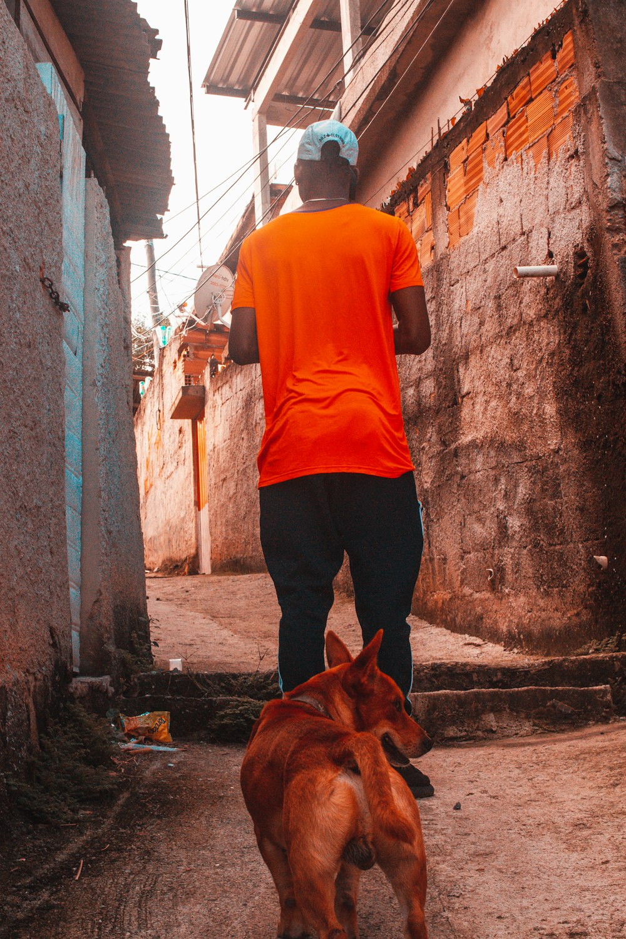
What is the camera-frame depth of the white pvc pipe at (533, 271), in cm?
430.1
